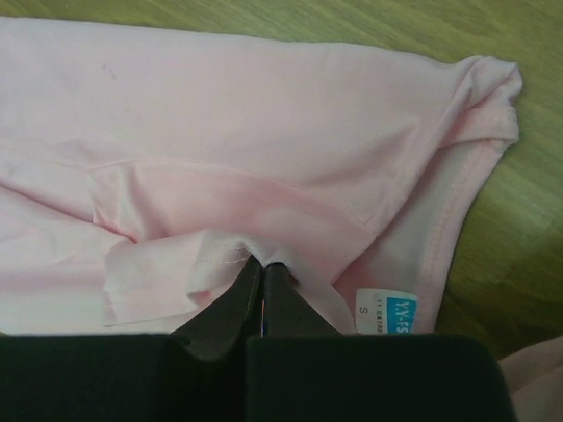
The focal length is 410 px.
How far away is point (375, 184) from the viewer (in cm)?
20.3

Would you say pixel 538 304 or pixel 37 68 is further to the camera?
pixel 37 68

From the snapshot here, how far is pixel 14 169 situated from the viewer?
0.300 metres

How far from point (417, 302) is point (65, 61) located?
26.4 centimetres

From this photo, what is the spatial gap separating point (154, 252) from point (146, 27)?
5.37 inches

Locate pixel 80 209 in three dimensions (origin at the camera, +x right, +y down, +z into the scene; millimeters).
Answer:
(-137, -1, 276)

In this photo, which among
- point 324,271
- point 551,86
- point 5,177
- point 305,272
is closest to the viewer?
point 305,272

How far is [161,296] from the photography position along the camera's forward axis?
215mm

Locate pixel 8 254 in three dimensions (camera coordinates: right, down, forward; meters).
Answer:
(-0.209, 0.033, 0.310)

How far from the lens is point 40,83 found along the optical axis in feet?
0.913

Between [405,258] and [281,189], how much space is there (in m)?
0.073

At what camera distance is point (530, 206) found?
180 millimetres

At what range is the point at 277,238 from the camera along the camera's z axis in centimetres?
22.7

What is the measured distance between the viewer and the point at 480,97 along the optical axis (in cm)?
18.0

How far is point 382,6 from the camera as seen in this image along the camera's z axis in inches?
7.65

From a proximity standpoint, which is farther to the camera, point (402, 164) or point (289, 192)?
point (289, 192)

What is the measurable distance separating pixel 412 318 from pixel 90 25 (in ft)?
0.861
